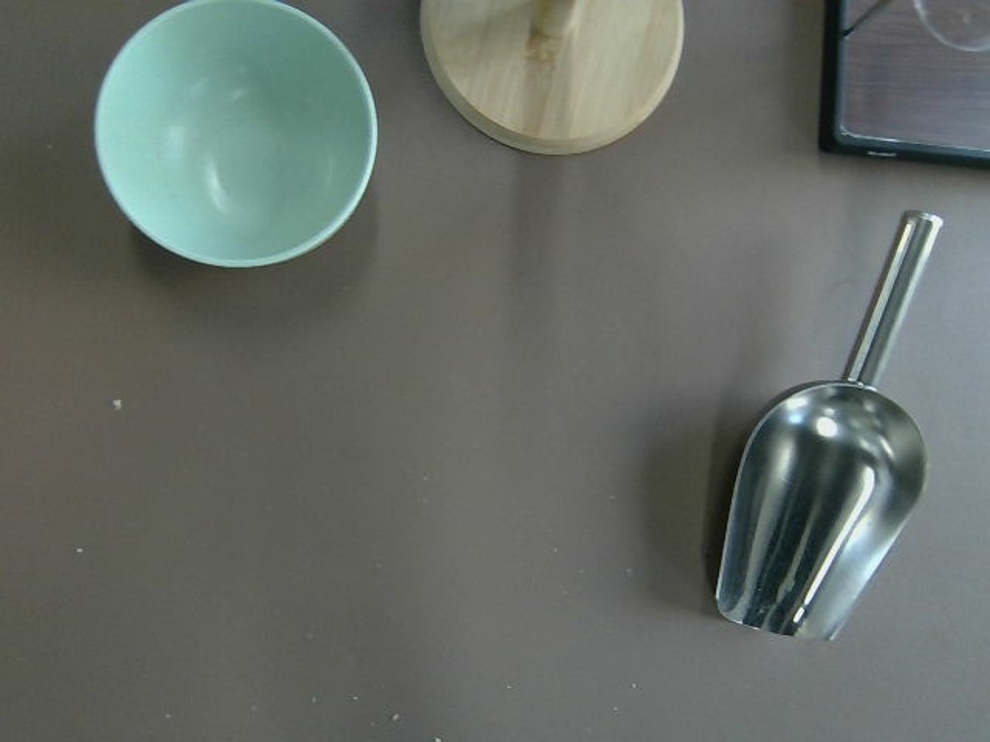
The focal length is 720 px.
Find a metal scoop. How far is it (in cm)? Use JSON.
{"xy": [829, 479], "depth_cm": 38.9}
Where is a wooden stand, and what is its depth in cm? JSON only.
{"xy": [551, 76], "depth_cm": 40.4}
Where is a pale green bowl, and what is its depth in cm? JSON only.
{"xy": [238, 130], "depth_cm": 39.1}
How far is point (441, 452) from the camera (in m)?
0.401
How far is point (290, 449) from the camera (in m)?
0.397
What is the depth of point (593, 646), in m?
0.401
